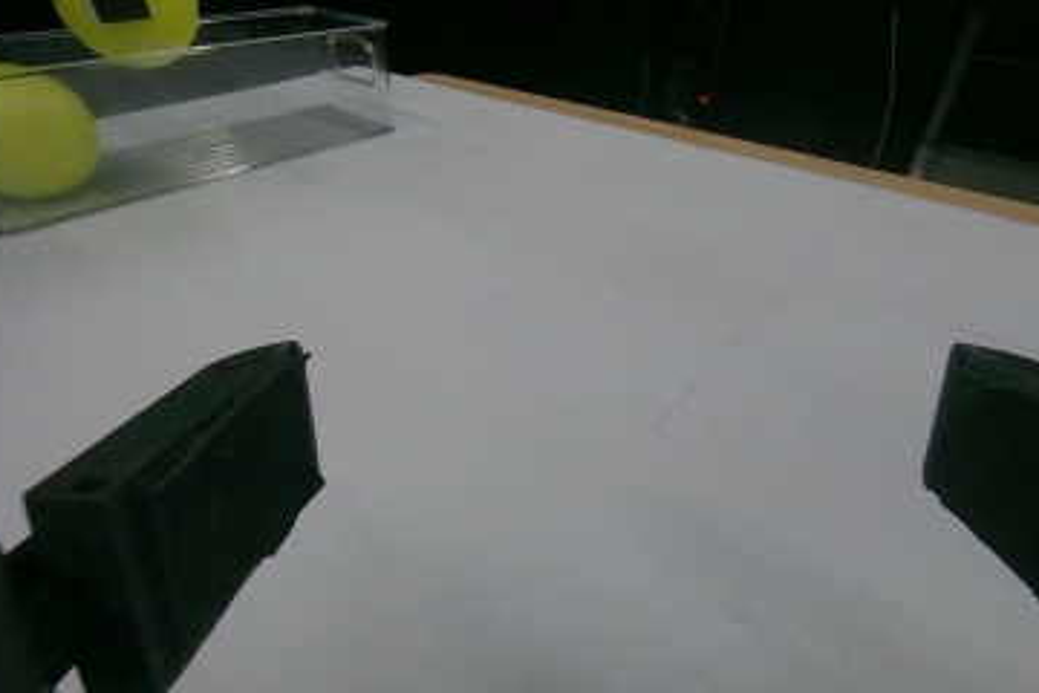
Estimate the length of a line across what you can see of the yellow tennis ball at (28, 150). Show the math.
True span ≈ 5.9 cm
Opposite edges: (28, 73), (28, 197)
Apparent span = 197 − 73 = 124 px
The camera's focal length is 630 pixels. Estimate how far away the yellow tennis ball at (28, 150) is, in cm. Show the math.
Depth = focal length × true span / apparent span = 630 × 5.9 / 124 = 30.0 cm
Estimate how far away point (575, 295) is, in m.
0.279
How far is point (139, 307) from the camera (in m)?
0.259
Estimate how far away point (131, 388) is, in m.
0.218
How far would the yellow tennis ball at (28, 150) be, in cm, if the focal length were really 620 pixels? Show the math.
Depth = focal length × true span / apparent span = 620 × 5.9 / 124 = 29.5 cm
